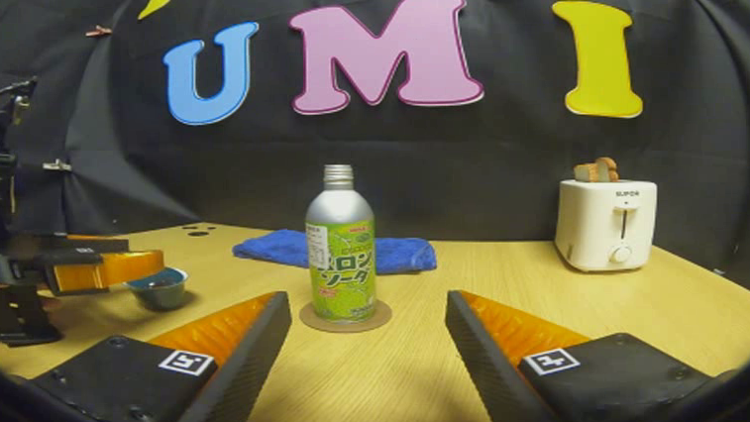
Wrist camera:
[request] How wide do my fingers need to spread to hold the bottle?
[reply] 0.063 metres
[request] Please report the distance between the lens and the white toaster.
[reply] 0.348 metres
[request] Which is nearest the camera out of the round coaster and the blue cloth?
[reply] the round coaster
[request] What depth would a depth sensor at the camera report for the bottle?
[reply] 0.283 metres
